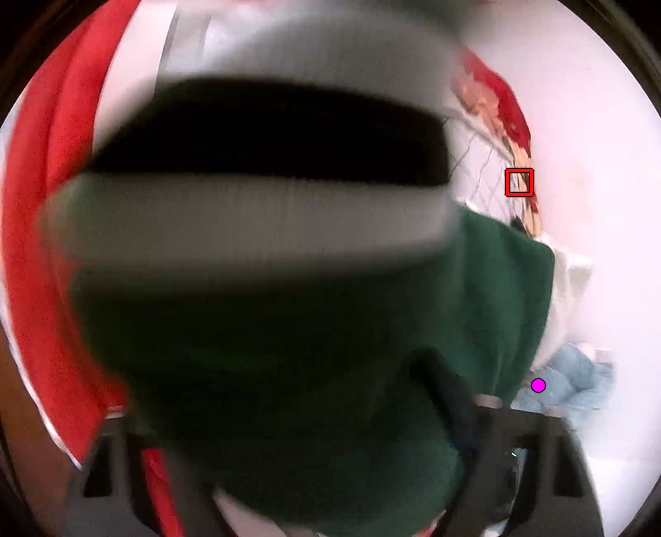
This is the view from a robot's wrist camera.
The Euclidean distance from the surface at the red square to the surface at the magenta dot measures 712 millimetres.
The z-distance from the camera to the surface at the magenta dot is 632 millimetres.
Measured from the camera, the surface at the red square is 579 millimetres away.
